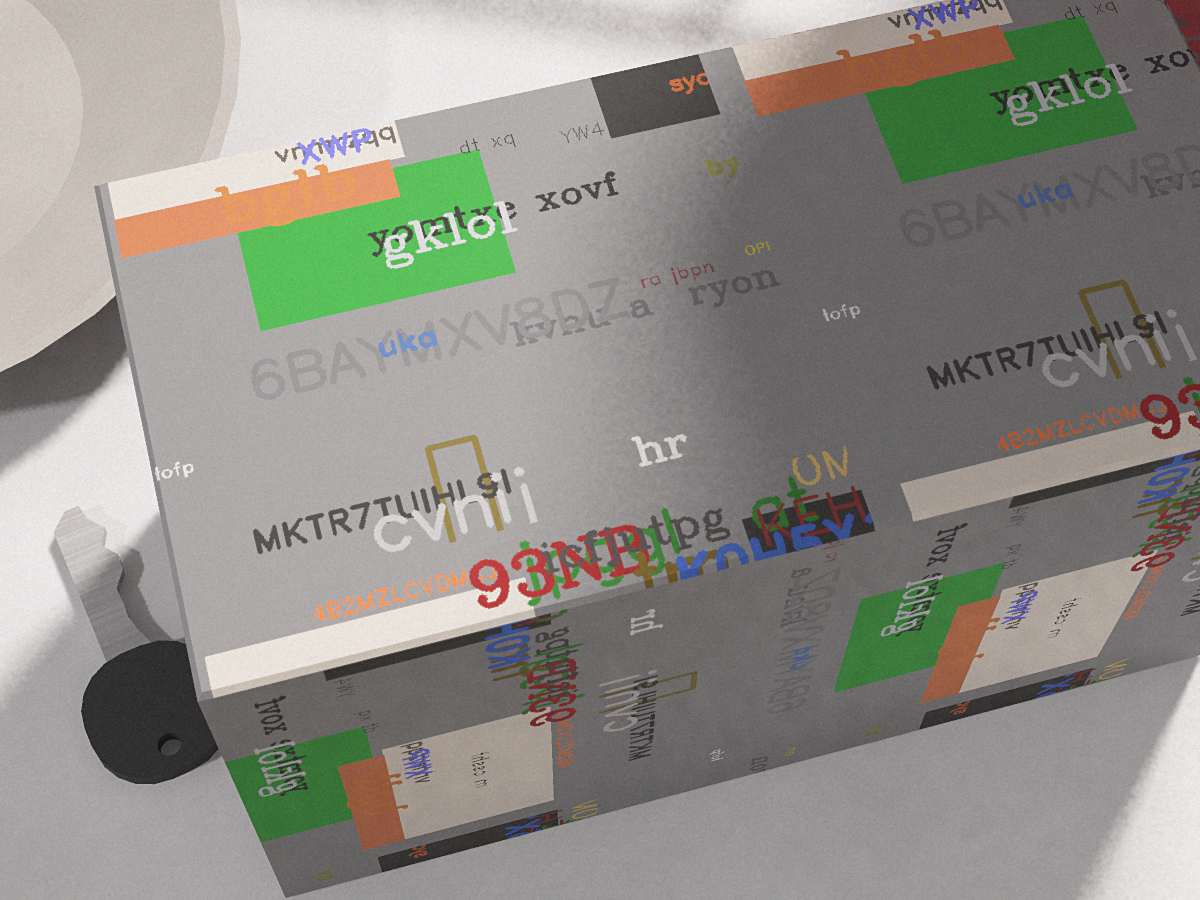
Q1. From where this photo was taken, how far away is the key at pixel x=132, y=673?
a) 74 centimetres
b) 36 centimetres
c) 17 centimetres
d) 8 centimetres
A1. b

Q2. Depth reading at the spot at x=229, y=388?
a) 68 centimetres
b) 44 centimetres
c) 105 centimetres
d) 28 centimetres
A2. d

Q3. How far back from the lens is the spot at x=679, y=679?
a) 30 centimetres
b) 15 centimetres
A3. a

Q4. What's the distance from my viewpoint to the spot at x=566, y=325?
a) 58 centimetres
b) 117 centimetres
c) 14 centimetres
d) 29 centimetres
A4. d

Q5. From this vantage point, how far off is the spot at x=550, y=539?
a) 27 centimetres
b) 17 centimetres
A5. a

